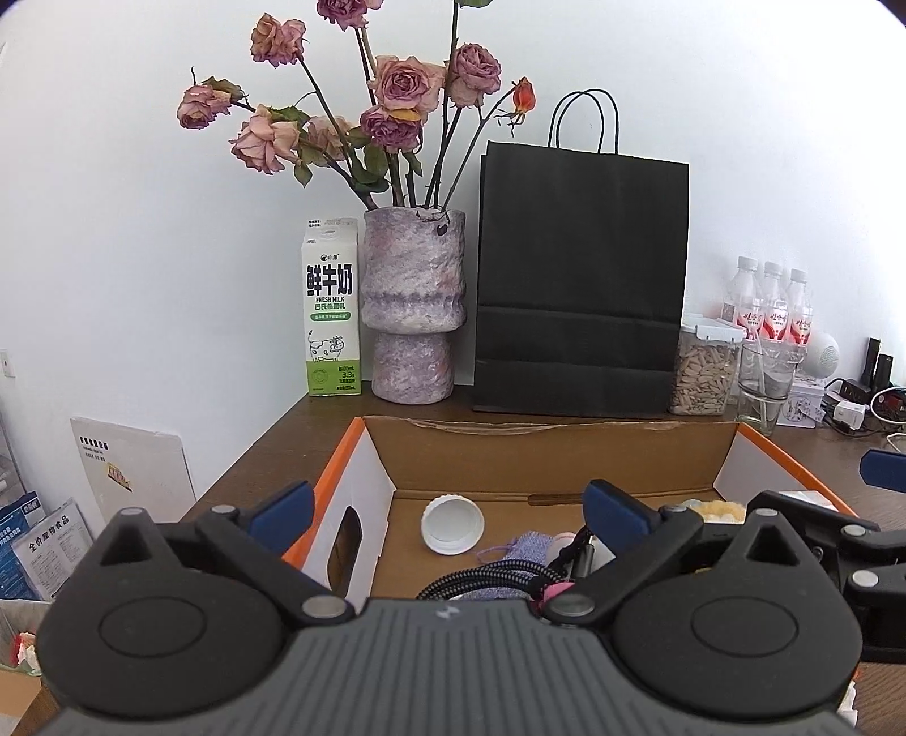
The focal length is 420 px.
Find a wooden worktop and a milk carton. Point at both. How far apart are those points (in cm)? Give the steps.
Wooden worktop: at (295, 435), depth ≈ 44.6 cm
Milk carton: at (333, 307), depth ≈ 52.4 cm
Gap across the image ≈ 15.5 cm
Depth gap = 52.4 - 44.6 = 7.8 cm
Total distance = √(gap across the image² + depth gap²) = √(15.5² + 7.8²) = 17.4 cm
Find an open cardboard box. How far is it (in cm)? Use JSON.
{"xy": [544, 454], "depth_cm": 32.2}
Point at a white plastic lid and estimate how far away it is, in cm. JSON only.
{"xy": [453, 523], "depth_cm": 27.4}
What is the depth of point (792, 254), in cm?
51.9
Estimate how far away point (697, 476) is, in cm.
32.9
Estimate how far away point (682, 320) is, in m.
0.503
